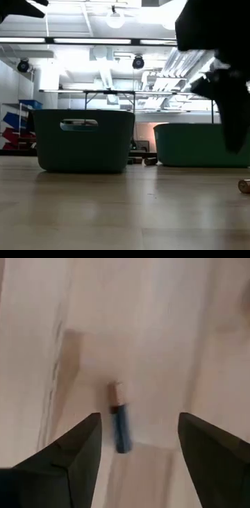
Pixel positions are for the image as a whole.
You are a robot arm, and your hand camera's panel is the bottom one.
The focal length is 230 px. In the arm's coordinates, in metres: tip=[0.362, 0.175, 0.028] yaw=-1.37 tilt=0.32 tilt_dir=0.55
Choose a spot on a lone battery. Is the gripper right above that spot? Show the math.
Lone battery: pixel (118, 417)
Going straight down, the gripper lands at: (145, 408)
Offset right in the image ~ -0.017 m
Offset up in the image ~ -0.006 m
Image right, in the arm's axes = (cos(yaw), sin(yaw)) = (cos(-1.37), sin(-1.37)) = (0.199, -0.980)
Image up, in the arm's axes = (-sin(yaw), cos(yaw)) = (0.980, 0.199)
Move = offset right * image right + offset up * image up = -0.017 * (0.199, -0.980) + (-0.006) * (0.980, 0.199) = (-0.009, 0.015) m
Goal = tip + move = (0.362, 0.175) + (-0.009, 0.015) = (0.353, 0.190) m
Length of the move = sqrt((-0.009)**2 + 0.015**2) = 0.017 m
Lined up (within 0.02 m)? 0.017 < 0.02, so yes
